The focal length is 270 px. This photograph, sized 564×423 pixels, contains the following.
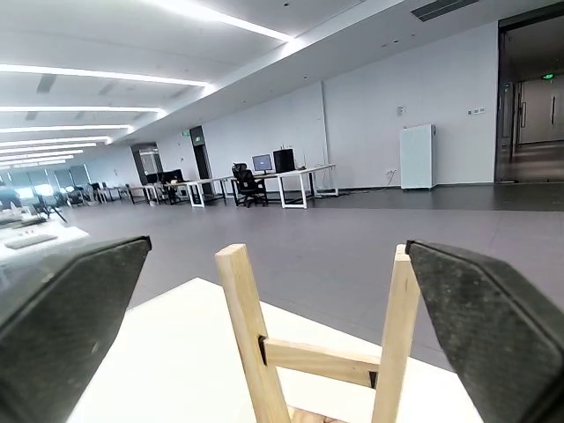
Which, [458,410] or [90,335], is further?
[458,410]

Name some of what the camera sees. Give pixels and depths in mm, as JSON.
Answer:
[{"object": "crossbar", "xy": [317, 361], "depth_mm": 178}]

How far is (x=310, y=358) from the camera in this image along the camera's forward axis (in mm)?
180

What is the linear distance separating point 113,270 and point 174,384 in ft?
1.344

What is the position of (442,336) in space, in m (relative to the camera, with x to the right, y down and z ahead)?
(0.046, 0.032, 0.077)

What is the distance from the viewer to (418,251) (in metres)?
0.088

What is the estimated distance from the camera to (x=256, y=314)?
190mm

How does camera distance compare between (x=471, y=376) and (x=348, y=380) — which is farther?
(x=348, y=380)

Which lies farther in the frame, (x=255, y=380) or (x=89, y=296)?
(x=255, y=380)

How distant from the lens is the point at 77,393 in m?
0.064

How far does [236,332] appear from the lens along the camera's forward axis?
18.8cm

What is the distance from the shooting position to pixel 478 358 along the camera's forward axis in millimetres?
64

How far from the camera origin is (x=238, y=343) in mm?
190

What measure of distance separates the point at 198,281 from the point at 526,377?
0.767 metres

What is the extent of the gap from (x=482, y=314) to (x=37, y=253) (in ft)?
7.162

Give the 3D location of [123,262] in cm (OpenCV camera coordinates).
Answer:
(-4.8, 1.1, 8.2)

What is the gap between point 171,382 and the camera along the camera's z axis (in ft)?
1.327

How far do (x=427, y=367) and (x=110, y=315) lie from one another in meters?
0.402
